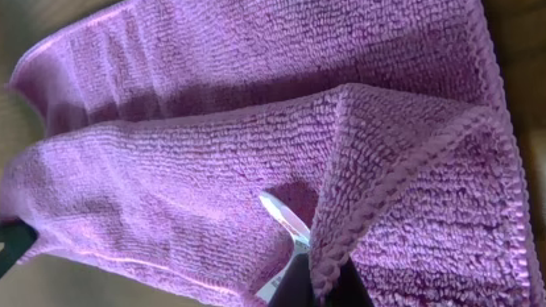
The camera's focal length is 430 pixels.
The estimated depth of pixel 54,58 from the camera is 25.0cm.
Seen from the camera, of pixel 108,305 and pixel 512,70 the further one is pixel 108,305.
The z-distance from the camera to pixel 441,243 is 10.5cm.
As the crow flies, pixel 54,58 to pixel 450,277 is 23.6cm.
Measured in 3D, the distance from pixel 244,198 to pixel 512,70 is 9.0cm.
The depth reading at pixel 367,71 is 11.3cm.
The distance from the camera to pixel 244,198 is 14.6cm.
